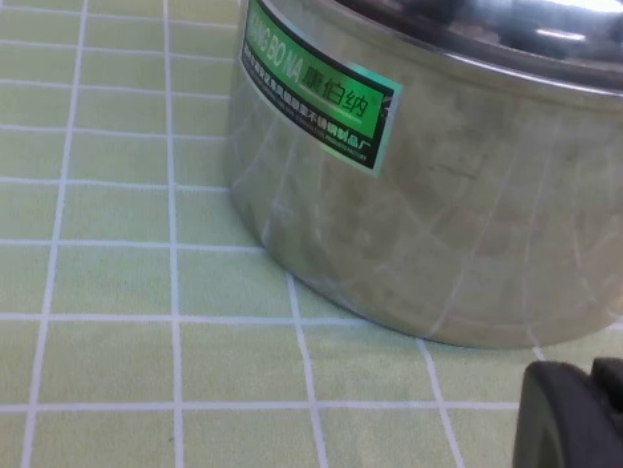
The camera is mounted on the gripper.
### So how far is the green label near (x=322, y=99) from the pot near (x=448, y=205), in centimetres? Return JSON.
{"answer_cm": 5.9}

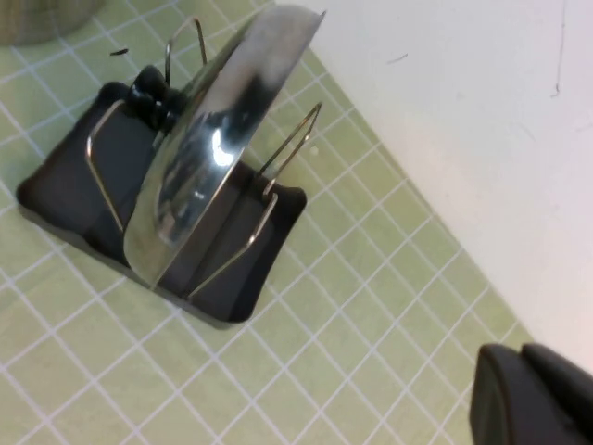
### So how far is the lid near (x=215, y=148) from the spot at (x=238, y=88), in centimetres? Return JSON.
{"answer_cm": 3.4}

